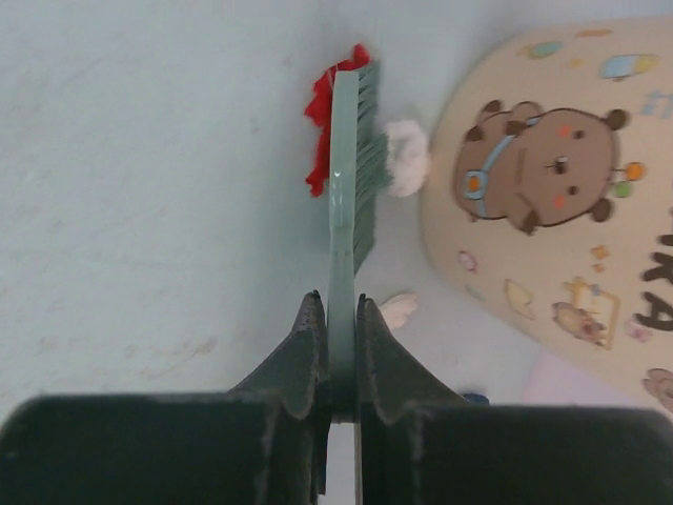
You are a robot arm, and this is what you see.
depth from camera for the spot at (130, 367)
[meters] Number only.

0.231

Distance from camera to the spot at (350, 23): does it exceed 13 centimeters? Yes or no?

yes

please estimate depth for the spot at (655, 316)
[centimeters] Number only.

18.6

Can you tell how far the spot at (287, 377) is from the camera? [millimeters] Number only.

82

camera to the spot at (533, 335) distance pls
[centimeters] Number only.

26.7

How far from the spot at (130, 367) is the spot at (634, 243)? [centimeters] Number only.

24.3

